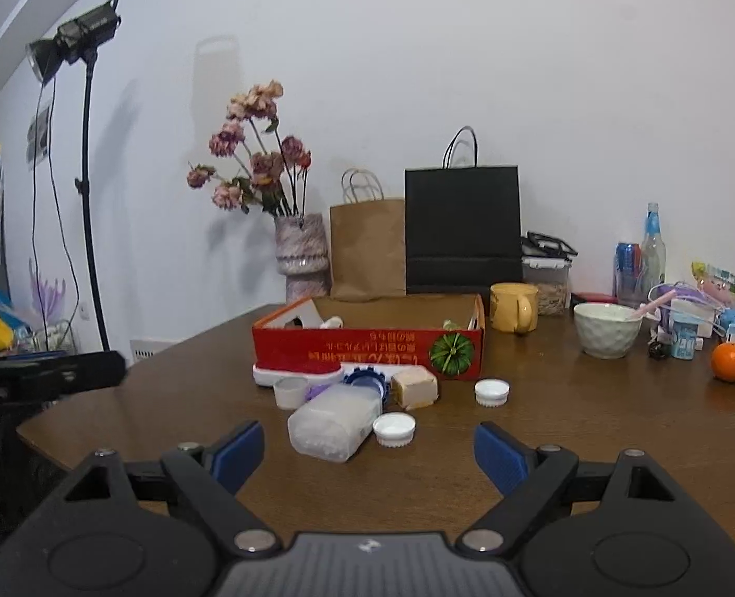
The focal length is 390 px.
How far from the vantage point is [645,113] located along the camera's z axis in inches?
27.26

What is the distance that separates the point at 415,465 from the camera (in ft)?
1.059

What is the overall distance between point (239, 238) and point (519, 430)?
1007mm

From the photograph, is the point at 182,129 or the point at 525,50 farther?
the point at 182,129

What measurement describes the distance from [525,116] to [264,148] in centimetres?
71.0

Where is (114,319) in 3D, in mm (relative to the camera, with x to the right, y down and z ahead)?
(-1104, 67, 1436)

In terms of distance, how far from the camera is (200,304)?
124.7 cm

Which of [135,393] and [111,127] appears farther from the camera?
[111,127]

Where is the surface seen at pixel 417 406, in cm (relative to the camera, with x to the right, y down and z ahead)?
(5.8, 12.4, 43.1)

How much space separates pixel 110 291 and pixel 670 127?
2.025 metres

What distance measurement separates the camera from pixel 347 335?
52.2cm

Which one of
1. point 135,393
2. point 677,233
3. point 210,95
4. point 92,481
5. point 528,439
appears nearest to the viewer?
point 92,481

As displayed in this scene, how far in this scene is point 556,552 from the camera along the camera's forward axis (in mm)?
46

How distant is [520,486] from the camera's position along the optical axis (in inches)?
2.76

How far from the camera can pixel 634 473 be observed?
0.228 feet

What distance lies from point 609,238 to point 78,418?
110.8cm

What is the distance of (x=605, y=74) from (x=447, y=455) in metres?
0.951

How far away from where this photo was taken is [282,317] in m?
0.646

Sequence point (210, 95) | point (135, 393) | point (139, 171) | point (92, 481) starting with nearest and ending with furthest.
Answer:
point (92, 481)
point (135, 393)
point (210, 95)
point (139, 171)

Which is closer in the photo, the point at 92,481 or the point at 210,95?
the point at 92,481

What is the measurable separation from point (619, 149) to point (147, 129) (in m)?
1.506

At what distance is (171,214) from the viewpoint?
1.212 metres

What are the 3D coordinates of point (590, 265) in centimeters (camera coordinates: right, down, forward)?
(53.8, -9.1, 83.1)
